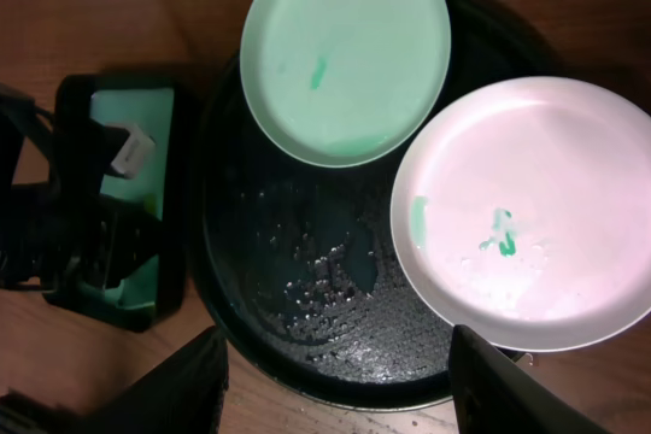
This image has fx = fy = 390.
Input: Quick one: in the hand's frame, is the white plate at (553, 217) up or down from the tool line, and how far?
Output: Down by 0.044 m.
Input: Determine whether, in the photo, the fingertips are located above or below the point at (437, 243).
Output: Below.
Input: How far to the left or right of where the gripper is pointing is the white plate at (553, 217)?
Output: Right by 0.154 m.
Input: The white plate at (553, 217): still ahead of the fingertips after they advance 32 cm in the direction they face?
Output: Nope.
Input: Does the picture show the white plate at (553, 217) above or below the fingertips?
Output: Above.
